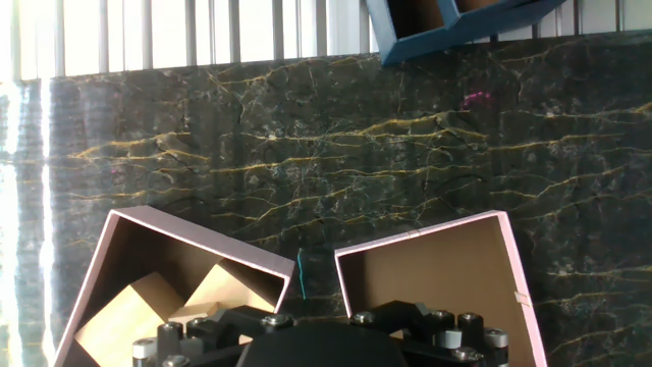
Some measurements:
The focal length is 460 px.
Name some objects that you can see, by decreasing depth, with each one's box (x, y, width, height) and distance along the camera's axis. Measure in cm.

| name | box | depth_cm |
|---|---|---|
| pink open box | [335, 211, 212, 156] | 42.7 |
| pink open box | [54, 206, 240, 161] | 41.9 |
| light wooden block | [185, 265, 90, 47] | 36.6 |
| light wooden block | [75, 273, 108, 94] | 36.2 |
| light wooden block | [169, 302, 49, 27] | 33.6 |

